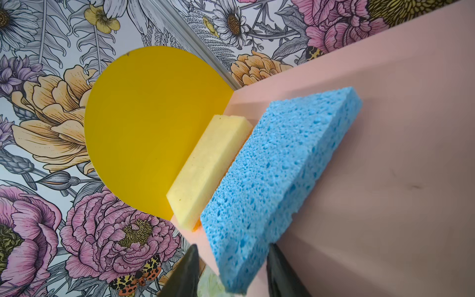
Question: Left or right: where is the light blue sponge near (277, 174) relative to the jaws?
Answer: right

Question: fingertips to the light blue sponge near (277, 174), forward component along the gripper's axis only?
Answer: roughly 20 mm

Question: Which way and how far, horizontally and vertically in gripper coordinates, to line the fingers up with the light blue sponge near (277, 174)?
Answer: 27 mm to the right / 36 mm up

